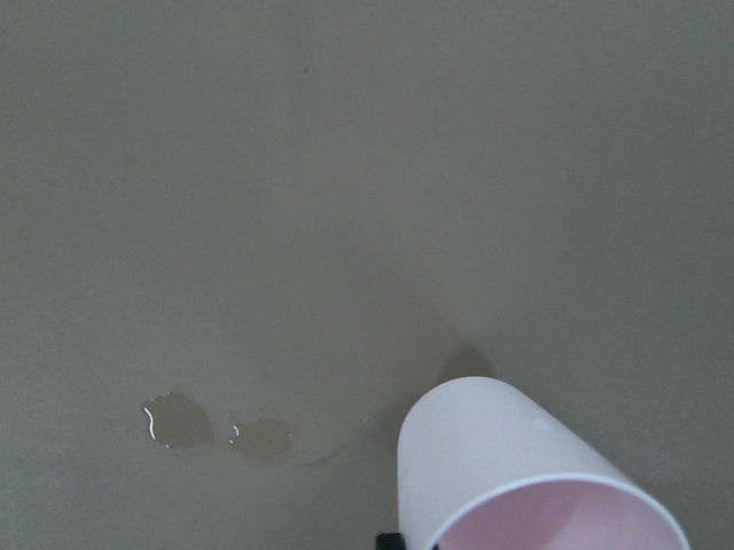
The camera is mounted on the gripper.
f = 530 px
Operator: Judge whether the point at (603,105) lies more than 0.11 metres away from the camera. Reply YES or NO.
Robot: YES
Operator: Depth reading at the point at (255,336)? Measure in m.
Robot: 0.220 metres
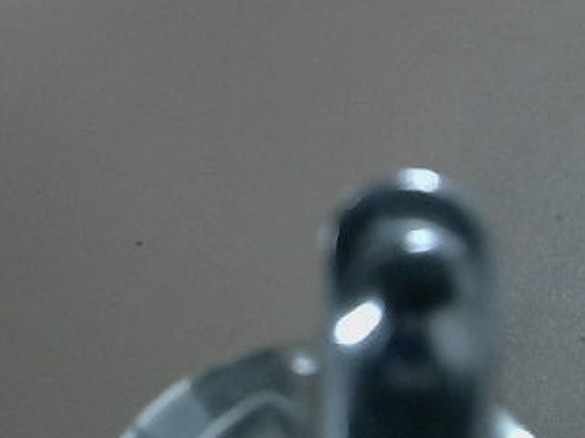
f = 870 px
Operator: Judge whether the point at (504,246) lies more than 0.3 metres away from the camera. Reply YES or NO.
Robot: YES
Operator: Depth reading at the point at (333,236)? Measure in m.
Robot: 0.360 metres
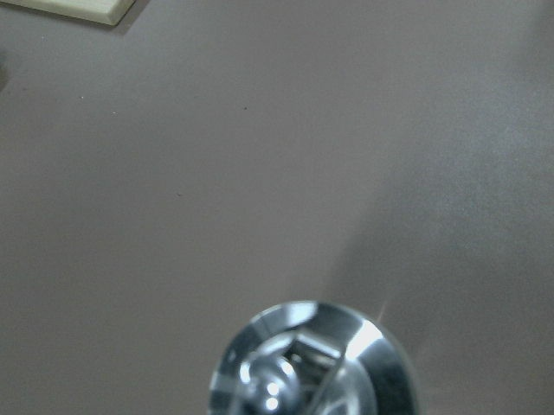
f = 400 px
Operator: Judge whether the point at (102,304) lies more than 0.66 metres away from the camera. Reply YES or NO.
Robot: NO
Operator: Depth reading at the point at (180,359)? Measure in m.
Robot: 0.276 metres
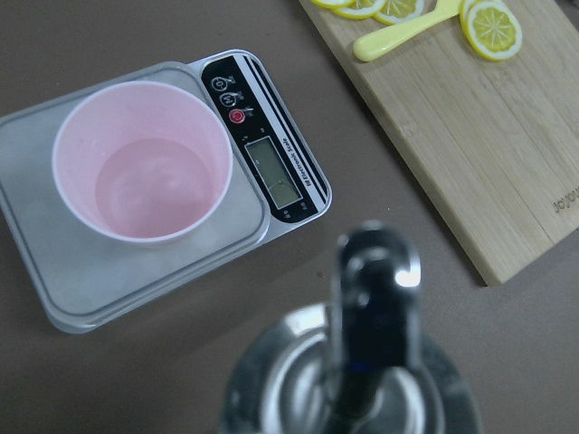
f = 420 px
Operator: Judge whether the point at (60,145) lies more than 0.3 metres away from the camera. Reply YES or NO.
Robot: NO
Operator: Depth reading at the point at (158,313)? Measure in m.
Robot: 0.286 metres
